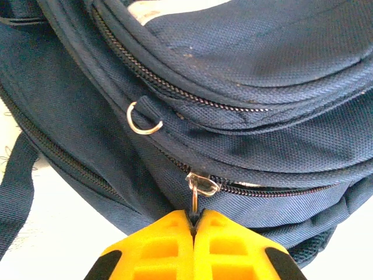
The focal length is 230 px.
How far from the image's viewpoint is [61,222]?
6.46 inches

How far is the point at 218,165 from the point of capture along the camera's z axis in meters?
0.086

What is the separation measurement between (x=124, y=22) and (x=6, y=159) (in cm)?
14.3

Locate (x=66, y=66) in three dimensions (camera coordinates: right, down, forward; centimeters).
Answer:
(-6.3, -3.8, 11.5)

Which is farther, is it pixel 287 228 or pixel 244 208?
pixel 287 228

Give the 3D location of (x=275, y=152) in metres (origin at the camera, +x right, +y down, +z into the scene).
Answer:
(0.033, 0.004, 0.087)

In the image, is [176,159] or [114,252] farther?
[176,159]

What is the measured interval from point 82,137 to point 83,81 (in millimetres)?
28

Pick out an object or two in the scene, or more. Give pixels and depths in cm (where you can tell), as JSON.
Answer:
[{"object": "slider", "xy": [204, 184], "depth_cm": 9.1}, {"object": "loose metal ring", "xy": [142, 119]}, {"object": "dark strap", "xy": [14, 192], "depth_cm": 12.6}]

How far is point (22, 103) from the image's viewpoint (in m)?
0.117

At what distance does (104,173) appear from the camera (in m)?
0.113

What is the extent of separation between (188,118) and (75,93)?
0.226ft

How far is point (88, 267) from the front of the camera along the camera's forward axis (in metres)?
0.167

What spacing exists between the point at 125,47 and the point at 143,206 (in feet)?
0.238

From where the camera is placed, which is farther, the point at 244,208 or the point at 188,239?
the point at 244,208

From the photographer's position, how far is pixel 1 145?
0.509 ft

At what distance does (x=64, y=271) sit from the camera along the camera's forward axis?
0.160m

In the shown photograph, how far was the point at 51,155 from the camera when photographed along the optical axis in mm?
119
